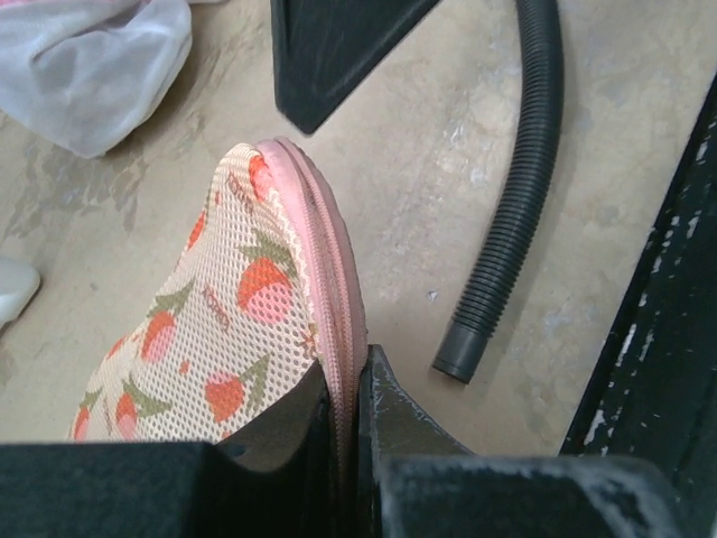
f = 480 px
- Looking at this photo, is pixel column 575, row 34 farther from the camera than pixel column 236, row 343? (yes/no)
- yes
- Estimate how far pixel column 575, row 34 lies from pixel column 17, row 417 in the physical scene. A rough figure will do. Write numbers in words.
- fifty centimetres
- Which is the more faraway one, pixel column 158, row 247 or pixel column 340, row 424?
- pixel column 158, row 247
- Guess how far pixel column 473, row 437 is from the lens. A rough figure will do. Write numbers in words.
- twenty-six centimetres
- Pixel column 123, row 105 is how far from the camera? A rough figure will do. Write numbers in words.
- thirty-nine centimetres
